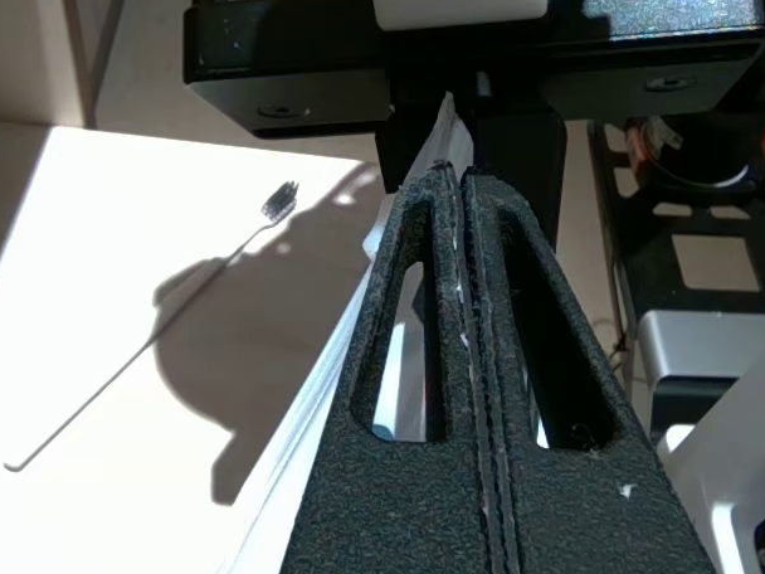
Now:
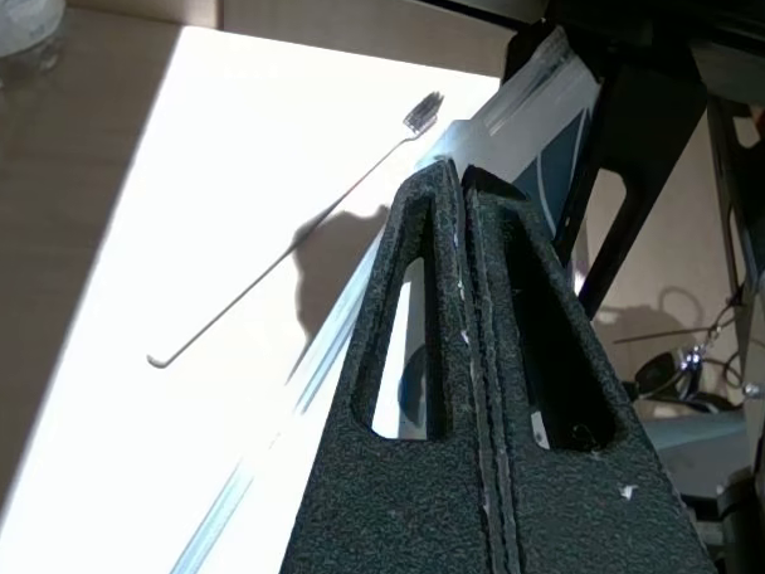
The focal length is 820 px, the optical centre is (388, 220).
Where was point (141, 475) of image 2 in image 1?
out of view
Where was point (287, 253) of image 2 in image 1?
[148, 344]
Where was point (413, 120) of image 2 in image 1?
[270, 208]
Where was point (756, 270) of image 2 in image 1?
[635, 316]
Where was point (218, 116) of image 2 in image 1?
[82, 215]
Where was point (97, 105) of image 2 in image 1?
out of view
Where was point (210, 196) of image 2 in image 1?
[72, 296]
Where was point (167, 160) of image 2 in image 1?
[31, 263]
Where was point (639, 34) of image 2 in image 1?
moved
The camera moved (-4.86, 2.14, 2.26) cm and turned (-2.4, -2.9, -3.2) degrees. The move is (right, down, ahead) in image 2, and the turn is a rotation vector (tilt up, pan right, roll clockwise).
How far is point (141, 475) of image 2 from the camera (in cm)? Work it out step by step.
Match in image 1: out of view, so can't triangulate
Estimated depth ≈ 27.2 cm
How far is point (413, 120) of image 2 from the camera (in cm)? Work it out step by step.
Match in image 1: (270, 208)
Lens distortion: small
With the camera's turn undone = (270, 208) rotated by (2.4, 2.9, 3.2) degrees = (314, 168)
Disparity in x = 314 - 413 = -99 px
Pixels from centre = 314 - 388 = -74 px
Depth = (focal length · move right - pixels from centre · move ahead) / disparity = (820 · (-4.86) - (-74) · 2.26) / (-99) = (-3985.2 - (-167.24)) / (-99) = -3817.96 / (-99) = 38.6 cm
